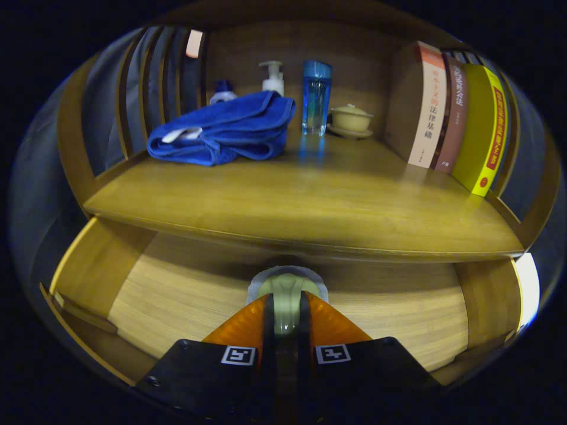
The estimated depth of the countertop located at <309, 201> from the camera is 14.9cm.
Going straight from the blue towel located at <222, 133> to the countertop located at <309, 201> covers 13.2cm.
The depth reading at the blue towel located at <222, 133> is 19.1cm.
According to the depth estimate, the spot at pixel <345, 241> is 11.4cm from the camera.
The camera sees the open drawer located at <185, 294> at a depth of 18.7cm.
